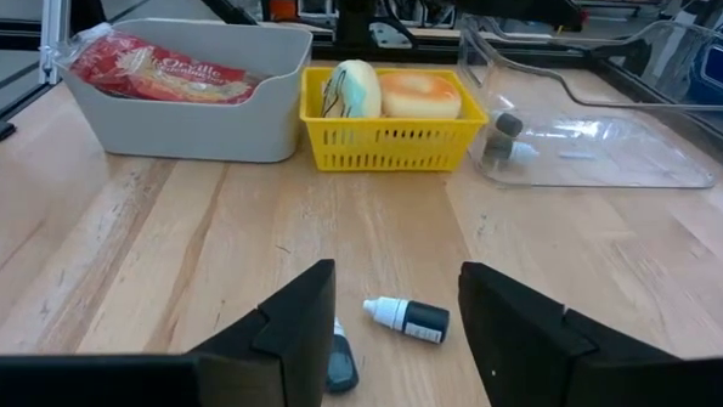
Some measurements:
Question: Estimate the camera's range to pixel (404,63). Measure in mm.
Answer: 574

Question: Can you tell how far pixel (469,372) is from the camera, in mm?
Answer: 209

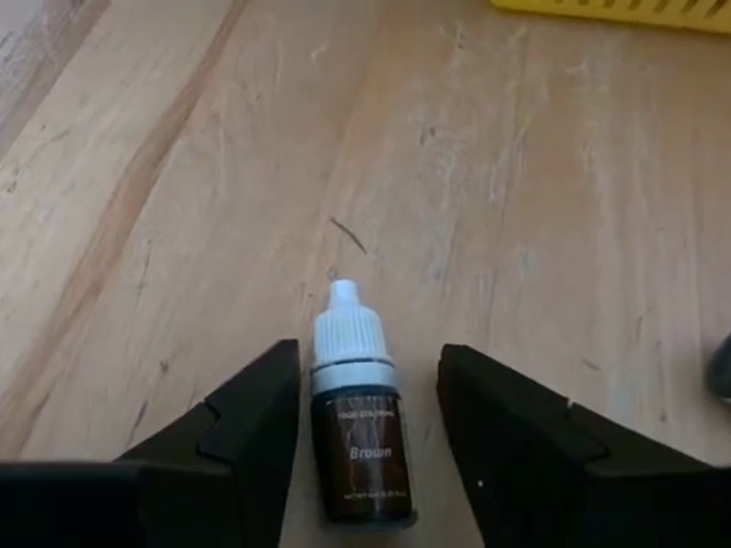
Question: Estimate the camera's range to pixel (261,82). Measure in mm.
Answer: 131

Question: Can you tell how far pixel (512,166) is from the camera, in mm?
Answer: 131

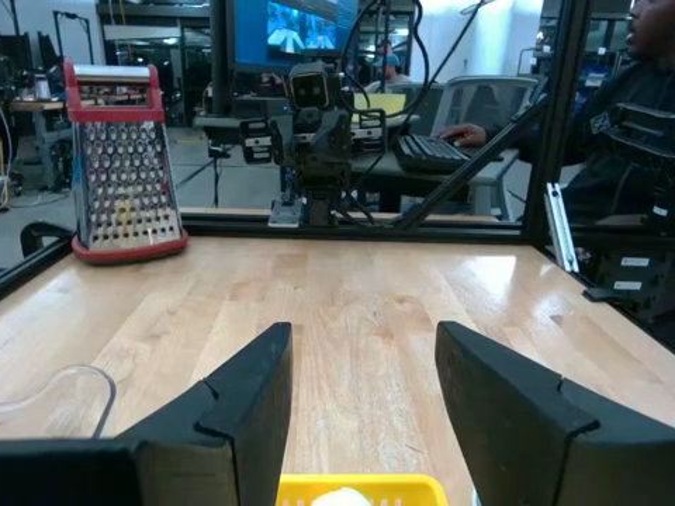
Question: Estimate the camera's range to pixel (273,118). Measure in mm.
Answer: 556

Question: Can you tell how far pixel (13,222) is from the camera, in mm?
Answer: 3347

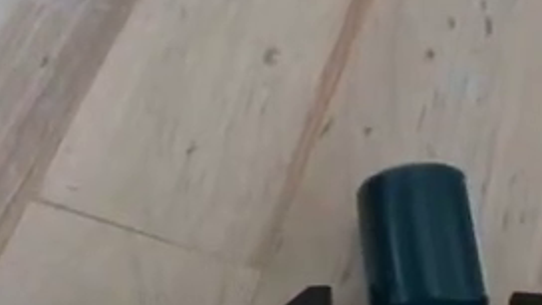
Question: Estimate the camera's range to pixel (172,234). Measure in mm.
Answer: 112

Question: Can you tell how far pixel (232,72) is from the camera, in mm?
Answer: 123

